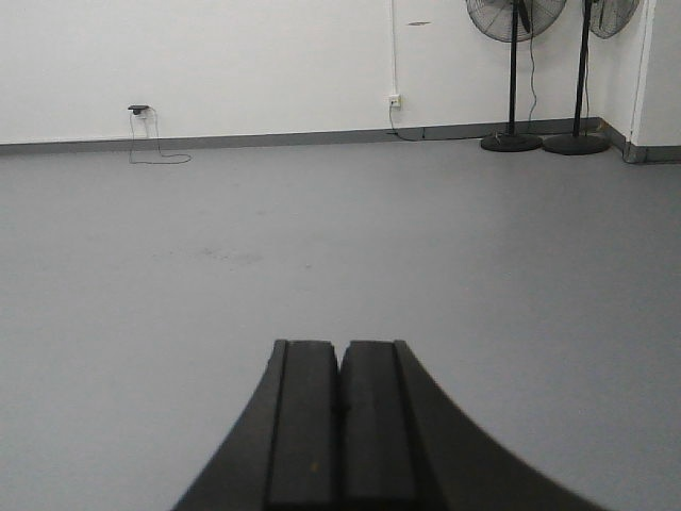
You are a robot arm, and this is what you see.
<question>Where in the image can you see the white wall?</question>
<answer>(213, 53)</answer>
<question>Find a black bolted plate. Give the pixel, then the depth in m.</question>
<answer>Not in frame</answer>
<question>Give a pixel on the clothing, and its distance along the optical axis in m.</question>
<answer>Can't see any clothing</answer>
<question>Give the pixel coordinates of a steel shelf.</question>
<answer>Not visible</answer>
